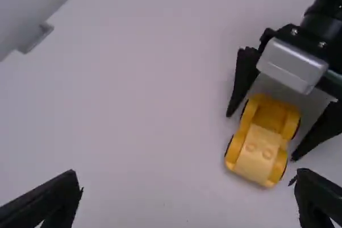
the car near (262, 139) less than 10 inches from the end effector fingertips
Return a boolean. True
